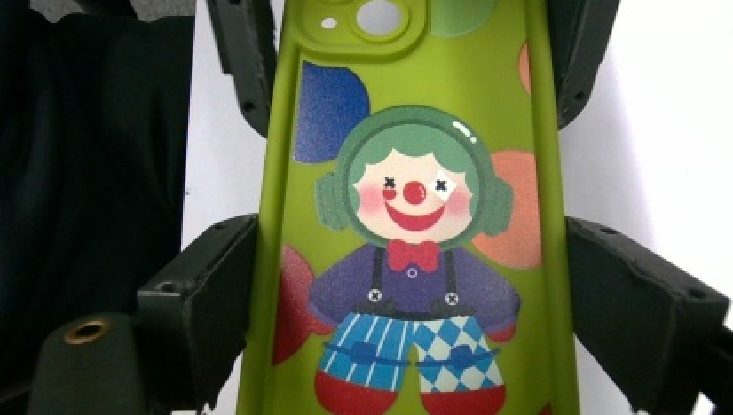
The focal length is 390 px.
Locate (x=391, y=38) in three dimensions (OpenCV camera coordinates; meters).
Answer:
(0.006, -0.041, 0.092)

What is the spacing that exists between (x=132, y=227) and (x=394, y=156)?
0.258 meters

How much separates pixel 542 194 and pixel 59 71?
13.08 inches

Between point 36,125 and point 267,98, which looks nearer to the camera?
point 267,98

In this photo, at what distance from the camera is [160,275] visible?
0.206 feet

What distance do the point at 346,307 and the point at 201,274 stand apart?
31 millimetres

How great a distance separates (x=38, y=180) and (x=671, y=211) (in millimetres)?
358

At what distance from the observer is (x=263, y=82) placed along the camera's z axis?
0.094 m

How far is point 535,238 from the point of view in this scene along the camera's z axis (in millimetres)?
84

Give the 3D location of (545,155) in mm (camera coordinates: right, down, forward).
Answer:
(40, -12, 86)

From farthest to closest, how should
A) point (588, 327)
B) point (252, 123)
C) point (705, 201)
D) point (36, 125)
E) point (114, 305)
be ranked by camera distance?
point (114, 305), point (36, 125), point (705, 201), point (252, 123), point (588, 327)

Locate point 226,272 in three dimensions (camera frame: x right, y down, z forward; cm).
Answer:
(-2.5, 1.2, 7.0)

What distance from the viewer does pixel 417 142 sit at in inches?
3.48

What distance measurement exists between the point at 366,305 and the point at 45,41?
33.7 centimetres

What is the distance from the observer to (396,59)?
0.094 m

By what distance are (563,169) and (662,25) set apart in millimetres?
112

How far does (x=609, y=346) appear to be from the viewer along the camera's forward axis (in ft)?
0.233

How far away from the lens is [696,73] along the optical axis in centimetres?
21.3

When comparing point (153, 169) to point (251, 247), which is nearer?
point (251, 247)

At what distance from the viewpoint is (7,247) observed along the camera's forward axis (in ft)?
0.716

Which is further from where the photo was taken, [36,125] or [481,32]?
[36,125]

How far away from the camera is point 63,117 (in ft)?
0.846

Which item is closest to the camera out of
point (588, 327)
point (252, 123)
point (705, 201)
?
point (588, 327)
